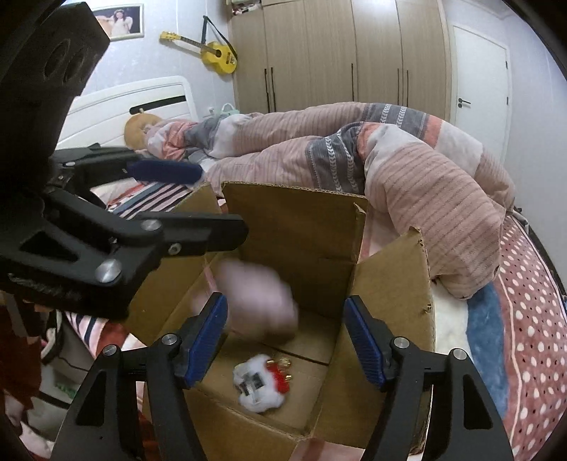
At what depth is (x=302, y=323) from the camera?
0.261 m

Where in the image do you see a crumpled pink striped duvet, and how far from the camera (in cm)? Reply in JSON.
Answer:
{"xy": [408, 170], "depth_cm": 29.5}

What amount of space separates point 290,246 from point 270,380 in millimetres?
135

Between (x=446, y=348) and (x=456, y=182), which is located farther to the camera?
(x=456, y=182)

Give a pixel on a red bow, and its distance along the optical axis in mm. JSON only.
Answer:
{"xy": [279, 380], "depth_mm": 183}

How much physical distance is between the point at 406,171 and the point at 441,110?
6.124ft

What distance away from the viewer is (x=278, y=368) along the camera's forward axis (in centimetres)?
19.4

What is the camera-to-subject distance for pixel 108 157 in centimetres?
9.9

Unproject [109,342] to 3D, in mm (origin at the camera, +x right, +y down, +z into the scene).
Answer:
(-291, 168, 250)

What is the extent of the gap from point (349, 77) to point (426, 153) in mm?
1796

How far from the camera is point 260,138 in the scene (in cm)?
58.5

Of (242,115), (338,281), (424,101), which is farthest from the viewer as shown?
(424,101)

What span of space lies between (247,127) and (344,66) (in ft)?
5.256

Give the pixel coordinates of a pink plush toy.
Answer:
(256, 298)

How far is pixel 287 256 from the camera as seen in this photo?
22.1 cm

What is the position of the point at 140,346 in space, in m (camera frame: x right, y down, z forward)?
(-0.213, 0.156, 0.249)

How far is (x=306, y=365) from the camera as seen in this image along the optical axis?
220 mm

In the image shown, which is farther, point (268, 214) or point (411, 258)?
point (268, 214)

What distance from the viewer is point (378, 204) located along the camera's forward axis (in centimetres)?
36.4

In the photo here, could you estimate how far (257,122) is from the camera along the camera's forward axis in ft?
1.900

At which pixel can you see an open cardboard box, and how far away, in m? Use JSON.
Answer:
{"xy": [389, 283], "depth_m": 0.134}
